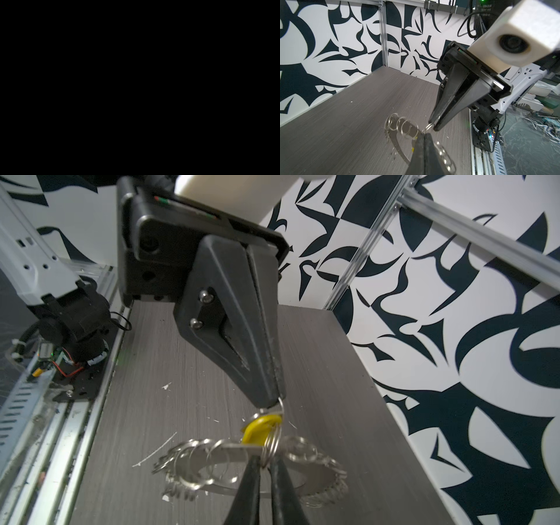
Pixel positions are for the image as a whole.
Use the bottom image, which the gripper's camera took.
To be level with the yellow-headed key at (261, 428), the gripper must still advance 0.016 metres.
